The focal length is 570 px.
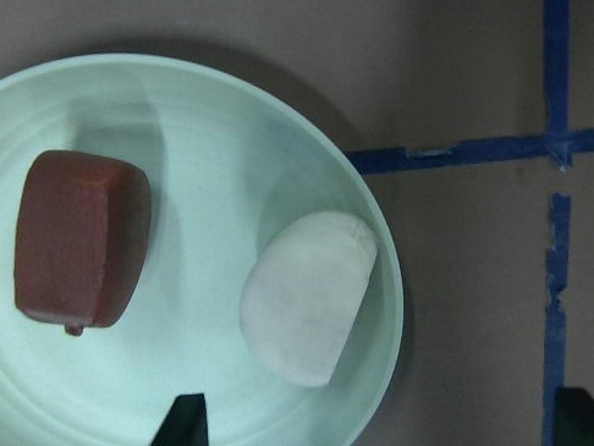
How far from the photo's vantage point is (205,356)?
0.848 feet

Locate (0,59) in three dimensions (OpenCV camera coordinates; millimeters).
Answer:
(-114, -63, 223)

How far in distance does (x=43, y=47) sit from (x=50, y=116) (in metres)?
0.027

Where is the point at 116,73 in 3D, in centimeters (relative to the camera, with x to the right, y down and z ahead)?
(-6.4, -5.3, 20.5)

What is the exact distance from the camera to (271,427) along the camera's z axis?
0.861ft

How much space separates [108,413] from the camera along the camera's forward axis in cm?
26.6

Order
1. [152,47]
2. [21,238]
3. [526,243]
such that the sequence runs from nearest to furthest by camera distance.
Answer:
[21,238] → [152,47] → [526,243]

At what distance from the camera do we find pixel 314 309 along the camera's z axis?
0.683ft

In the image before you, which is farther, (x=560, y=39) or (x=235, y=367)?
(x=235, y=367)

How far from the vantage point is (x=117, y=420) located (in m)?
0.267

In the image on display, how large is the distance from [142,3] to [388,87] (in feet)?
0.325

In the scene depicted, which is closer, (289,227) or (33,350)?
(289,227)

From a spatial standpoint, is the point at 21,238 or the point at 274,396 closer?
the point at 21,238

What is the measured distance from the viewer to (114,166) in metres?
0.202

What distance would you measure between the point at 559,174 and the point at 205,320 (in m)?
0.164

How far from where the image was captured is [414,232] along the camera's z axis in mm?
241

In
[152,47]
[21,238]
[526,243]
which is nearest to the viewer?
[21,238]

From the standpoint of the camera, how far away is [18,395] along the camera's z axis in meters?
0.259

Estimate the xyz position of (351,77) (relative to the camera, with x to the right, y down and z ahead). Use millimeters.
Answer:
(21, -58, 221)

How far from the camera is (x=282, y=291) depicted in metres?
0.209

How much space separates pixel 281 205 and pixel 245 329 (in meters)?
0.052

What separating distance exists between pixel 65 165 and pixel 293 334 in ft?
0.326

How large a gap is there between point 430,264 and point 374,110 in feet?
0.237
